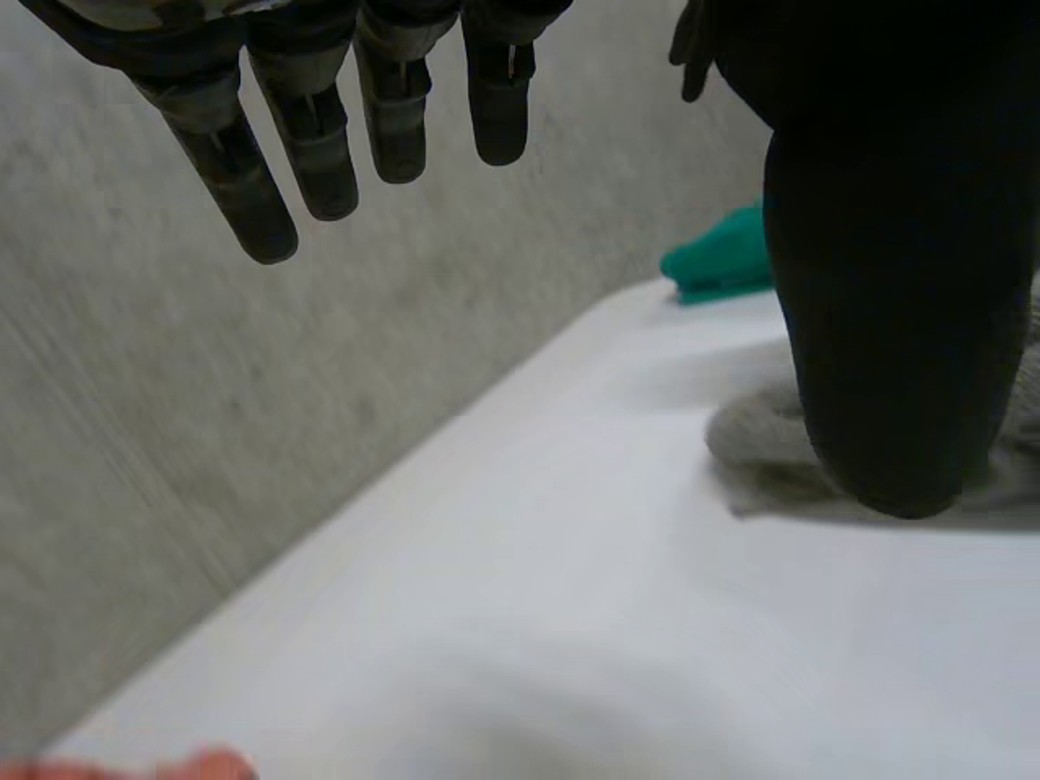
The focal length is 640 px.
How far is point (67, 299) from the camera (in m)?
0.543
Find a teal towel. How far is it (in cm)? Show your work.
Location: (723, 264)
Edges: (709, 231), (724, 298)
Span in pixels = sqrt((724 - 709)^2 + (298 - 231)^2) = 69 px
Real span: about 6.9 cm
Distance = focal length * real span / span in pixels = 640 * 6.9 / 69 = 64.0 cm
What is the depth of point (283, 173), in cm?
67.2
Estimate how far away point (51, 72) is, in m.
0.552
